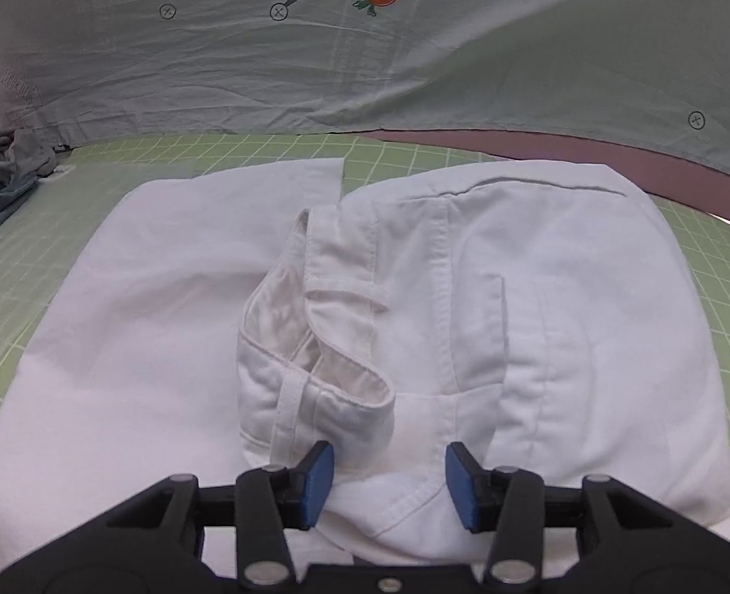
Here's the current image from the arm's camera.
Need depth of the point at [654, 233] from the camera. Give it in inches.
That's 7.7in.
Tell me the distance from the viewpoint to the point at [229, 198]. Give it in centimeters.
That's 28.6cm.
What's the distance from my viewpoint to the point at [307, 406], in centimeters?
Depth: 13.5cm.
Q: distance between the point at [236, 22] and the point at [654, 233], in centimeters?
Just about 55.1cm.
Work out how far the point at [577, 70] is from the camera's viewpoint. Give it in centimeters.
About 41.8cm from the camera.
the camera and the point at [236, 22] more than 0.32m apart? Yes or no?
Yes
